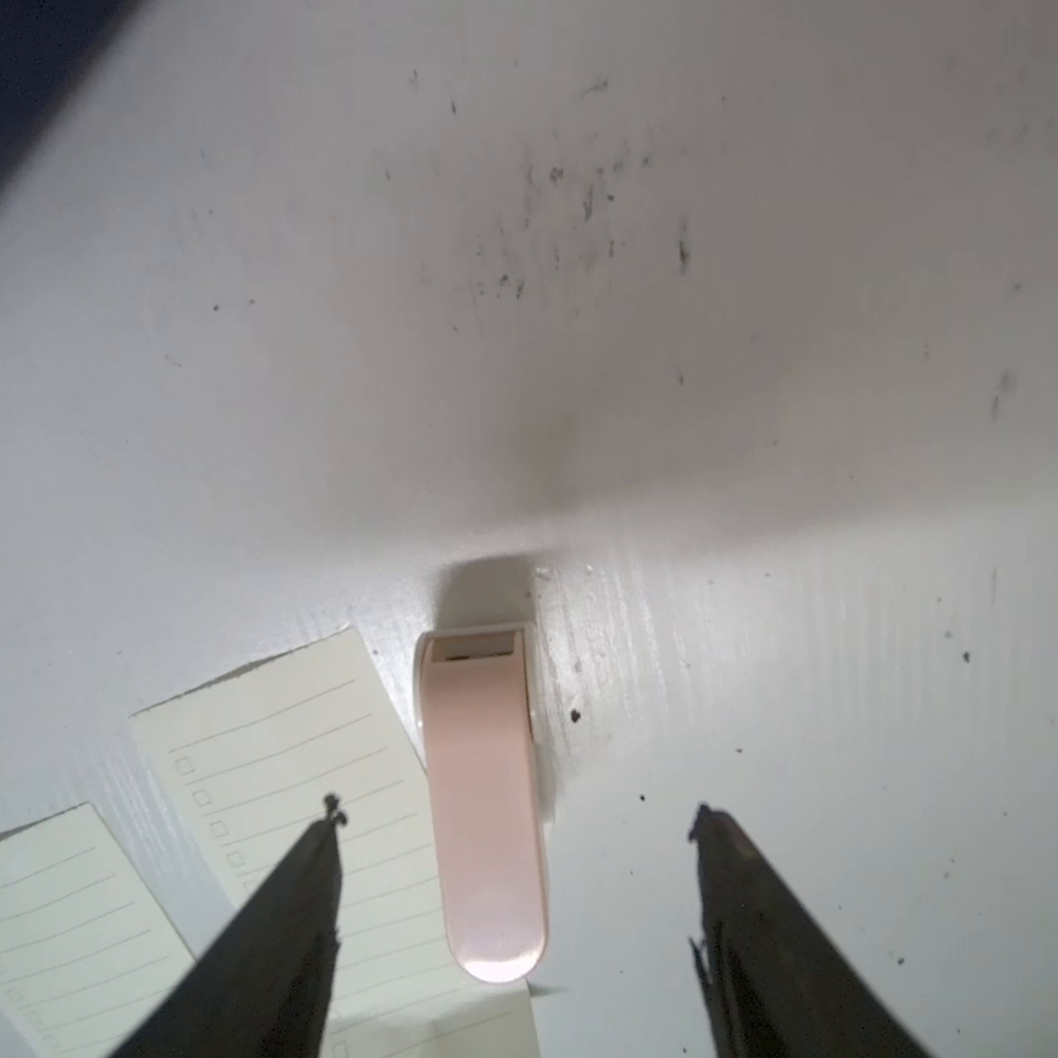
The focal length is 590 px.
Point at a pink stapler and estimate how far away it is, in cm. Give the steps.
Pixel: (485, 806)
Endpoints: (431, 808), (539, 800)
Size in the image = sqrt((539 - 431)^2 + (808 - 800)^2) = 108 px
Physical size ≈ 2.3 cm
Depth = focal length * physical size / size in the image = 590 * 2.3 / 108 = 12.6 cm
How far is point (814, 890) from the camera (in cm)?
16.9
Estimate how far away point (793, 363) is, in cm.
13.5
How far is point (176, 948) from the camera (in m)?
0.181
